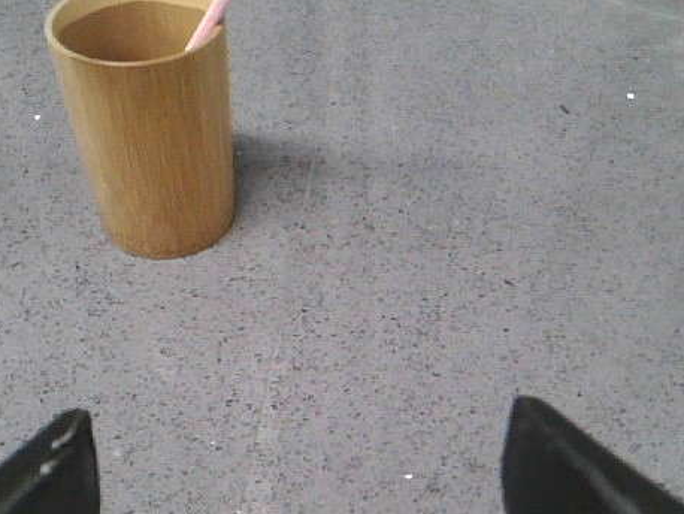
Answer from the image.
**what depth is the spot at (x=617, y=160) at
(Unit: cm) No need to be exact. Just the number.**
49

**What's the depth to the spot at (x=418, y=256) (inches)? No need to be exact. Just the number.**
17

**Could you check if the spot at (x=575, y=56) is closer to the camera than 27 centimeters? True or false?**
False

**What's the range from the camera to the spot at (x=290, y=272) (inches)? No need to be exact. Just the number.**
16

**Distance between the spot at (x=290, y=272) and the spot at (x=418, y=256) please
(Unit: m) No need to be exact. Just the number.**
0.08

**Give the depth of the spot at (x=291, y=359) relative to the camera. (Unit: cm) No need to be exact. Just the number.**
37

